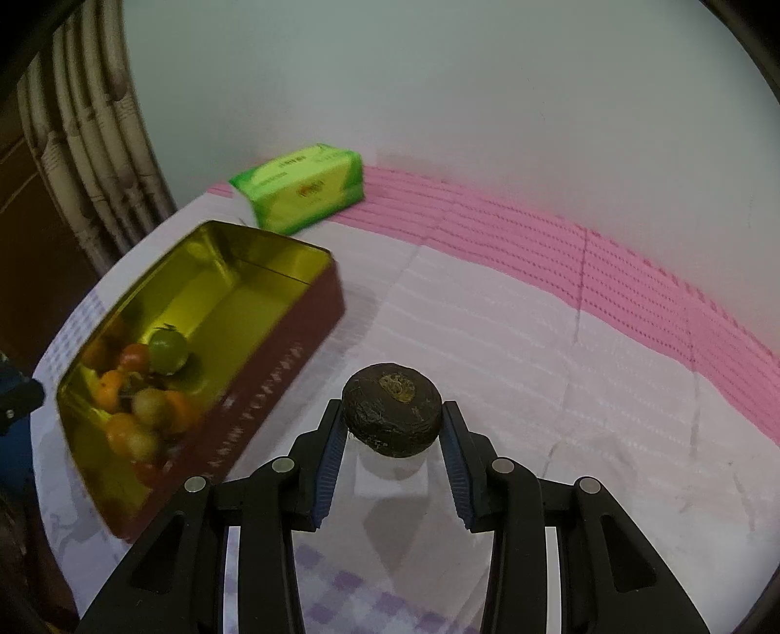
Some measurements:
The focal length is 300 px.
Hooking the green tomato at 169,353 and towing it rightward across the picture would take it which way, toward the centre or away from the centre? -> Toward the centre
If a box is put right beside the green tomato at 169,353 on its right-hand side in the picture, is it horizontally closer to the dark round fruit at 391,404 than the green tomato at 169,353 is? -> Yes
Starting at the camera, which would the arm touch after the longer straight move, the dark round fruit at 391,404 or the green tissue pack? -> The green tissue pack
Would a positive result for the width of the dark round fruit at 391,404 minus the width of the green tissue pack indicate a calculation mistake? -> Yes
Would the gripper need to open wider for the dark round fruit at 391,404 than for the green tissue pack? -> No
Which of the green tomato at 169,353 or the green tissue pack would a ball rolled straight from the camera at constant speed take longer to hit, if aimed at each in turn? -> The green tissue pack
